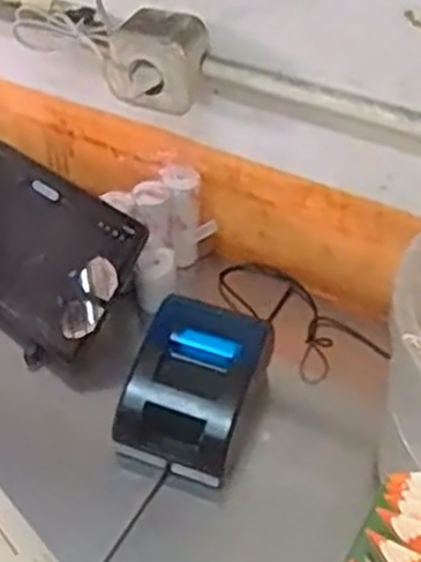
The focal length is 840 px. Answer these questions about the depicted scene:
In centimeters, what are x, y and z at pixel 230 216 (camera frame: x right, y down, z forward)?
(2.0, -7.0, 93.4)

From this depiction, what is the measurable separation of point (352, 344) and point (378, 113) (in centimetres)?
28.6

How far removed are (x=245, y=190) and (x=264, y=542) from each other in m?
0.384

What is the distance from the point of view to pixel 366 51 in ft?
2.434

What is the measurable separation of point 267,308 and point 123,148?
0.243 metres

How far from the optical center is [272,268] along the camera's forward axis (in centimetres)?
95.9

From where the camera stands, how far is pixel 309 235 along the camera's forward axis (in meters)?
0.885

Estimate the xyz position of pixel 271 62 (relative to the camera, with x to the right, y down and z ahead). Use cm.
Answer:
(5.5, -20.1, 80.1)

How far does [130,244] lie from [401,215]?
265 millimetres

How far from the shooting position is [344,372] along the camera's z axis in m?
0.951

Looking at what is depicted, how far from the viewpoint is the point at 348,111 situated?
75.8 cm

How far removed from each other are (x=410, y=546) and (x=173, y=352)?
36.3 cm

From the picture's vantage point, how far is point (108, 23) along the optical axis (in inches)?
32.95

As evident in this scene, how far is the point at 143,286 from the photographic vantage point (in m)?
0.904

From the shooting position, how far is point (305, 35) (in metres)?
0.764

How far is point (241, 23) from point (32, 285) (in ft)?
1.108

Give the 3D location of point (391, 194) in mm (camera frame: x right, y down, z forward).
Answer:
(167, -80, 814)

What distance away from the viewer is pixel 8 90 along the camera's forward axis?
1.004 m
